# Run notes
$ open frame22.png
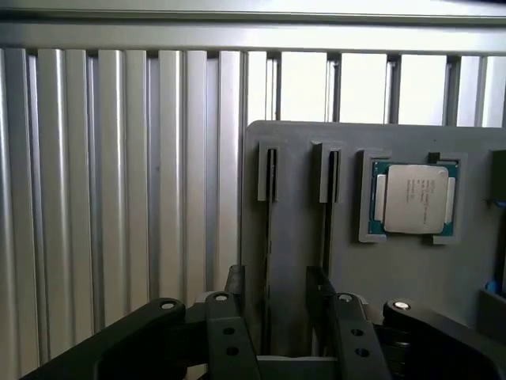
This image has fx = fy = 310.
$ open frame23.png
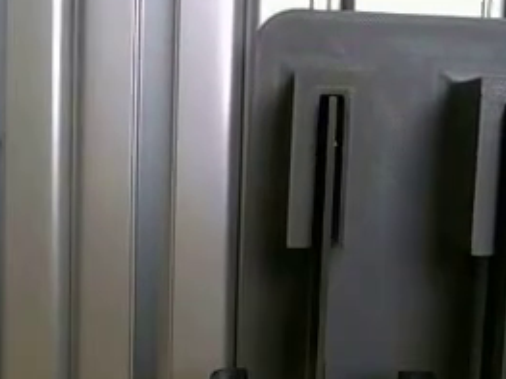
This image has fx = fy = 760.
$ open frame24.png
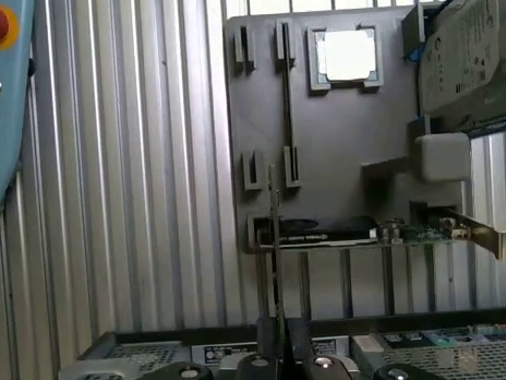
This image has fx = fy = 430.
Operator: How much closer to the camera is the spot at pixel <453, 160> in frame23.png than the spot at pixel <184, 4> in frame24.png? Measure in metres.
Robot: 0.242 meters.
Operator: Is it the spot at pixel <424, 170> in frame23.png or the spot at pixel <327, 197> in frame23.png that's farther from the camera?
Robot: The spot at pixel <424, 170> in frame23.png.
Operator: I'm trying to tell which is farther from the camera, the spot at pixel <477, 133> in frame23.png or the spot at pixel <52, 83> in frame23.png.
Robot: The spot at pixel <52, 83> in frame23.png.
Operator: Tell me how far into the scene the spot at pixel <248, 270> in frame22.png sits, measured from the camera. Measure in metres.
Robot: 0.212 meters.
